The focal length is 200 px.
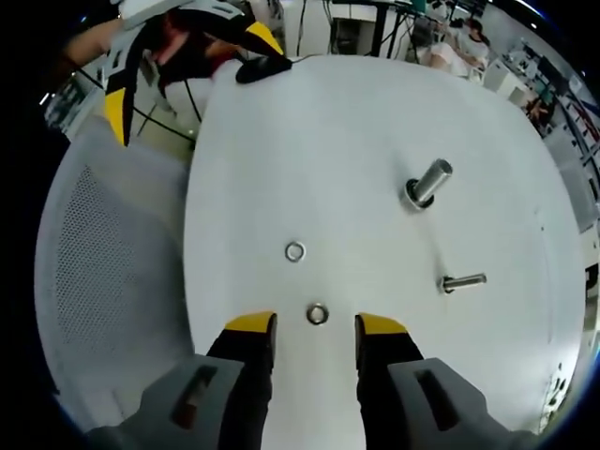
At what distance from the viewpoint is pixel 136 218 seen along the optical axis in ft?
0.49

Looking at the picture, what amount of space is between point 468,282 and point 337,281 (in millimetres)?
116

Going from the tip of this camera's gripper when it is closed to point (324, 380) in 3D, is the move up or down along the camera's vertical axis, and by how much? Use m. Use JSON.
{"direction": "down", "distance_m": 0.069}

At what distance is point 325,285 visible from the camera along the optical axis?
16.5cm

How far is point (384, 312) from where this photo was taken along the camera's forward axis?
15.5 centimetres

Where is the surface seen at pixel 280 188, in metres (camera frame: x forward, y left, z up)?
(0.197, 0.026, 0.041)

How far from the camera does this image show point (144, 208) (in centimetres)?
16.3

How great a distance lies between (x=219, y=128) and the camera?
23.4 centimetres

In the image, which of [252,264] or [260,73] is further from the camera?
[260,73]

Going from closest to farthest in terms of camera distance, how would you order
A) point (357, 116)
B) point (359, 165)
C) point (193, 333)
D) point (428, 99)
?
point (193, 333) → point (359, 165) → point (357, 116) → point (428, 99)

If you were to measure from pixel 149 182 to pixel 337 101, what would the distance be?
10.69 inches

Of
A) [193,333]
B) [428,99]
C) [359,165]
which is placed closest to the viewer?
[193,333]

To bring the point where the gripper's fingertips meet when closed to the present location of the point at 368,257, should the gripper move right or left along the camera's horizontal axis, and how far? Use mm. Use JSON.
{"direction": "right", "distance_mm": 52}

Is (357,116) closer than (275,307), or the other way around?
(275,307)

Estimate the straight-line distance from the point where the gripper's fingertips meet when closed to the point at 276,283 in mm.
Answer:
53

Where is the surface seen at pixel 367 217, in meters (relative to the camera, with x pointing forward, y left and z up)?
(0.184, -0.058, 0.011)

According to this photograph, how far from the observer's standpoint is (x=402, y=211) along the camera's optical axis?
18.5 centimetres

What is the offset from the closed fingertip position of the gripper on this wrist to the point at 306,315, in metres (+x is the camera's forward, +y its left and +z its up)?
(0.031, 0.005, -0.011)

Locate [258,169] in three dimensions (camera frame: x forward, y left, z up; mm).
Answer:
(206, 53, 65)

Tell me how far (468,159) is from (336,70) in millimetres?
276

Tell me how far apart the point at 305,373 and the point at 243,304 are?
0.08m

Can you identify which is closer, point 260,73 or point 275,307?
point 275,307

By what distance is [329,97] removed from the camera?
0.816 ft

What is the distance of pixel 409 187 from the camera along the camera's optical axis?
17.7cm

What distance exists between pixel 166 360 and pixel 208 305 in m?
0.10

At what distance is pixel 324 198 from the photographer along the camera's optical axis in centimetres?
19.2

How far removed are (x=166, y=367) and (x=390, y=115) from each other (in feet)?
1.40
